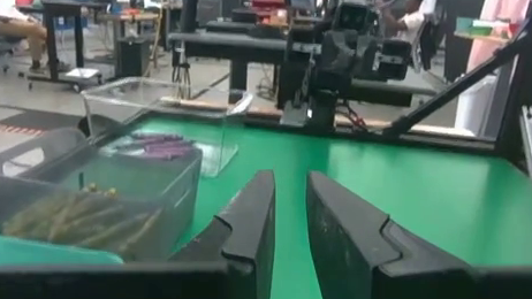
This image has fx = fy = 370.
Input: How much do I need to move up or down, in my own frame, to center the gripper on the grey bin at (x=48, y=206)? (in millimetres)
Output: Roughly 132 millimeters down.
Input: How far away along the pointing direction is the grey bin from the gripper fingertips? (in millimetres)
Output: Something like 193 millimeters.
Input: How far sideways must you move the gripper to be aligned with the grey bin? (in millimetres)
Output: It comes to 200 millimeters left.
